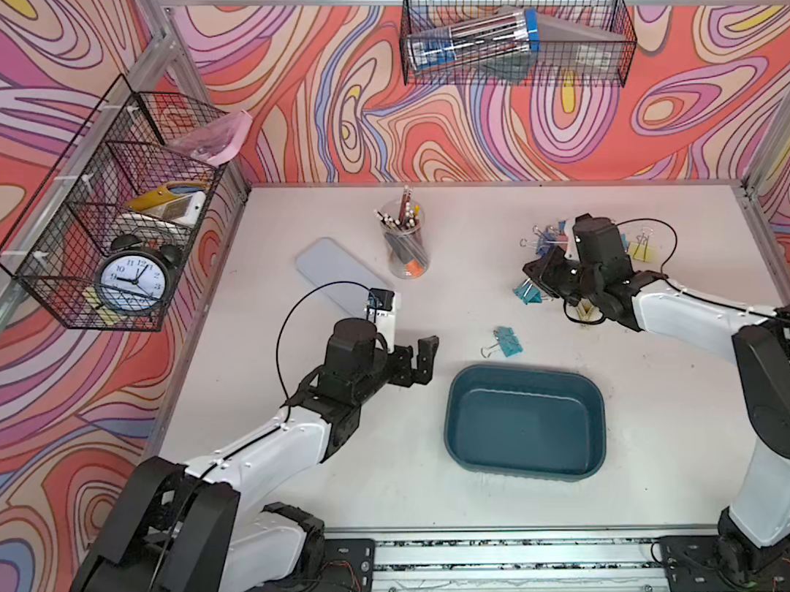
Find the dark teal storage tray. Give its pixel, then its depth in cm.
(502, 422), 89.0 cm
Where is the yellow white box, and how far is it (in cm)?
(183, 202), 76.0 cm
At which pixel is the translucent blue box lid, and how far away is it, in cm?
(330, 268), 106.3 cm
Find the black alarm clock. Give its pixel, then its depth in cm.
(133, 281), 68.5 cm
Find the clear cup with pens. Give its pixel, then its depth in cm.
(405, 239), 98.2 cm
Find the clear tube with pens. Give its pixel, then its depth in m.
(517, 33), 0.794 m
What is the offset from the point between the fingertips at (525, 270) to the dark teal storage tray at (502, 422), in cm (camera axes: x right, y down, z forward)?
-4.4, 25.0, -6.1
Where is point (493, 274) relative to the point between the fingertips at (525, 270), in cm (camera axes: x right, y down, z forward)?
-5.1, 1.7, 12.2
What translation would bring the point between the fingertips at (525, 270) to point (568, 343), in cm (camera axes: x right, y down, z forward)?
8.2, 13.6, 2.9
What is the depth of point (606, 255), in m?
0.75
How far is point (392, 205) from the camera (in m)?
0.98
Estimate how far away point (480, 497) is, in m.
0.81
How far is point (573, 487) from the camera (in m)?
0.82
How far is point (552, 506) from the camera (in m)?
0.81
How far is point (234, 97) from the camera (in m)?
1.08
